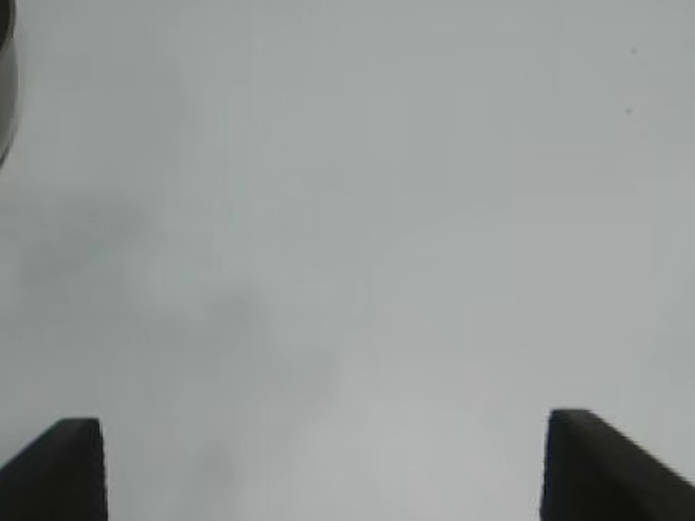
### ok so pixel 463,58 and pixel 445,422, which one is further away from the camera in this shot
Pixel 463,58.

### ok so pixel 415,146 and pixel 186,337, which one is further away from the camera in this shot
Pixel 415,146.

### ok so pixel 170,302 and pixel 105,138, which one is further away from the camera in this shot
Pixel 105,138.

### Could you tell me how far apart pixel 445,422 and pixel 186,337 really are? [m] A rough figure will do.
About 0.12 m.

### Would you say pixel 387,382 sits under 0.5 m away from the camera?
Yep.

